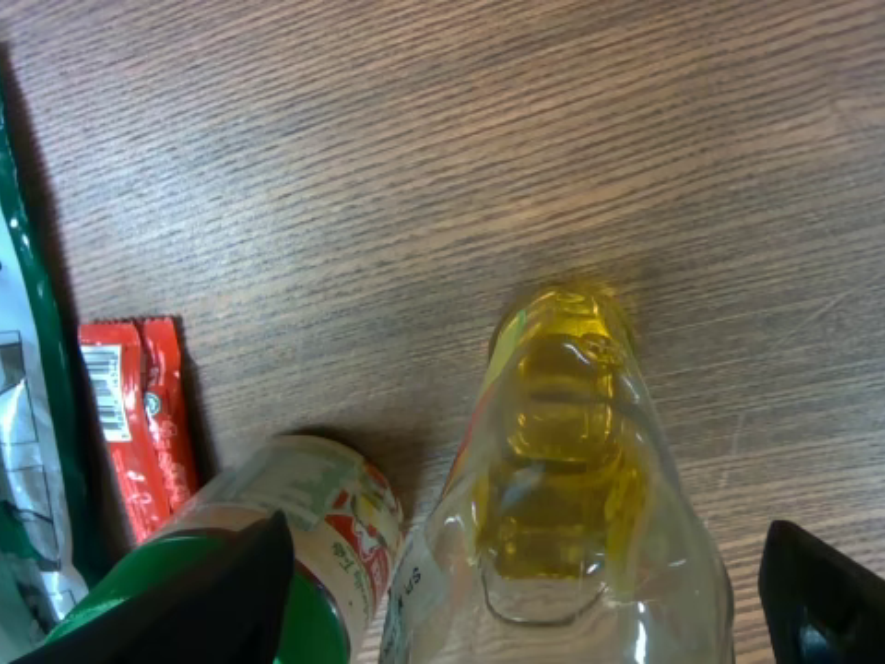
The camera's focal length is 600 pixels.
**Tell me whether the green packet is left or right of the end effector.**
left

**For the next grasp on the barcode, shift left or shift right?**
left

**How far ahead of the fingertips is the barcode, measured along the gripper's pointing direction?**
around 102 millimetres

